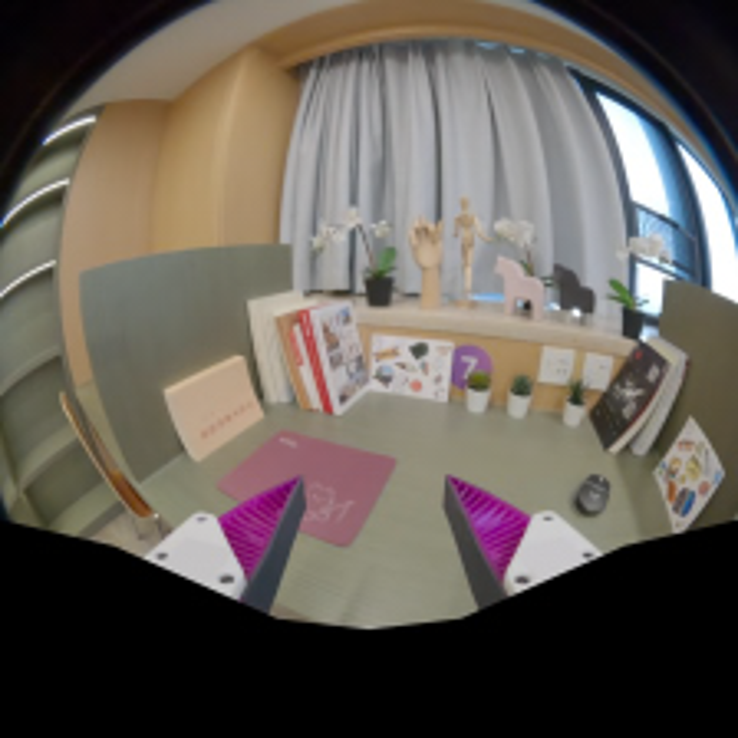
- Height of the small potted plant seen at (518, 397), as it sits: 9 cm
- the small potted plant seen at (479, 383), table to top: 9 cm
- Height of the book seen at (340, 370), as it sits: 23 cm
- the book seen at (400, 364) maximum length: 20 cm
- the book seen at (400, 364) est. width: 14 cm
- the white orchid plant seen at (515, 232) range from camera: 65 cm
